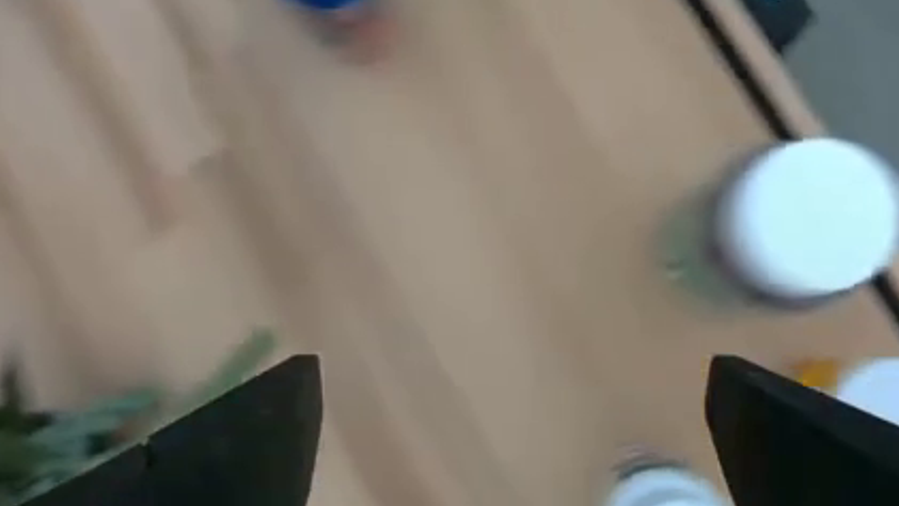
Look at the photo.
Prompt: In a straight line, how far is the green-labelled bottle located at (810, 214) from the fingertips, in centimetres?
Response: About 15.5 cm

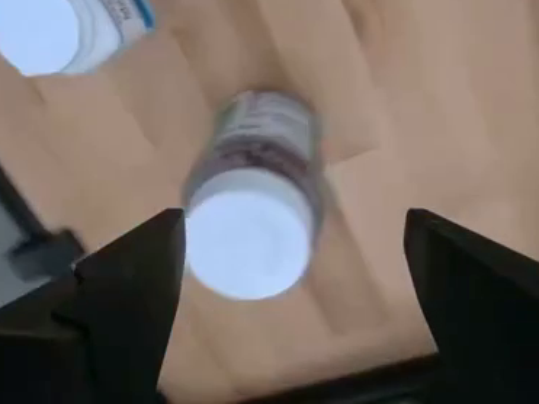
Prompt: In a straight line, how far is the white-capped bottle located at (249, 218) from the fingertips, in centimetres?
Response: About 6.8 cm

